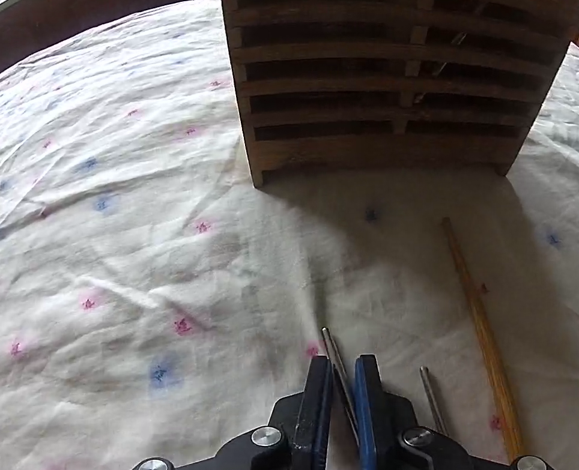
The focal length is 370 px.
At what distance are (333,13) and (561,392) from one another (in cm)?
16.7

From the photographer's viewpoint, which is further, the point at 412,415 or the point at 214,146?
the point at 214,146

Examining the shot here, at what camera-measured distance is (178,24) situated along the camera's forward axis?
1.057ft

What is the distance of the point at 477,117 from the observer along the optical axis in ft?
0.493

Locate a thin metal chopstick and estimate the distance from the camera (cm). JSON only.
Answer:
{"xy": [330, 344], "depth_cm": 12.8}

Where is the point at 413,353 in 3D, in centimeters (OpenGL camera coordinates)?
(4.4, -4.2, -12.4)

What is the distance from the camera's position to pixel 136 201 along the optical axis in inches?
6.91

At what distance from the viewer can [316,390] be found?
94 millimetres

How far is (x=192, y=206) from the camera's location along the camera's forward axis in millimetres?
171

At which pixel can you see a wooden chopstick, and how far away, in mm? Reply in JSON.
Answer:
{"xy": [483, 334], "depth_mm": 124}

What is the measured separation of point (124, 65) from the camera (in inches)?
10.96

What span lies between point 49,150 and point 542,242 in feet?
0.993

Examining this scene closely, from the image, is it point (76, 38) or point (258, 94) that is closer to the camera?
point (258, 94)

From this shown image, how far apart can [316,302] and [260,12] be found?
0.354ft

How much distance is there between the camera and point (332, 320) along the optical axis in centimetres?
13.3

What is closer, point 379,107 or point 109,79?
point 379,107

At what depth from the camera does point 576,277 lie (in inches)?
5.43

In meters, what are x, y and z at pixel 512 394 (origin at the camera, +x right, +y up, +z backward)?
(0.080, -0.057, -0.108)

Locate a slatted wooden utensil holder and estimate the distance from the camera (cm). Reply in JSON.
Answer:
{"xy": [398, 53], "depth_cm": 12.7}

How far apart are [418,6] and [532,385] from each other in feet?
0.488
